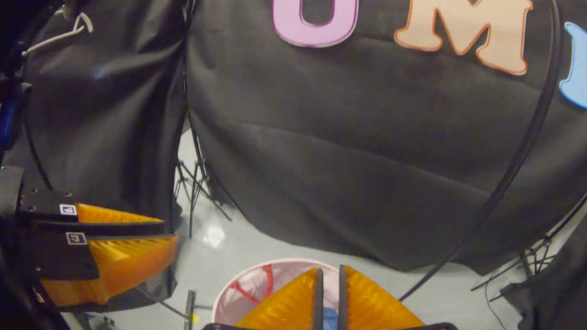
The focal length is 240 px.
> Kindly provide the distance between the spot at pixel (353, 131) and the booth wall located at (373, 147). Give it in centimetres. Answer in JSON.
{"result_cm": 7.3}
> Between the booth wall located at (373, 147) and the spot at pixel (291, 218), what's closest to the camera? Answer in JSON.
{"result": "booth wall located at (373, 147)"}
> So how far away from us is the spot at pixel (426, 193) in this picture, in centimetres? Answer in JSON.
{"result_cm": 58.0}
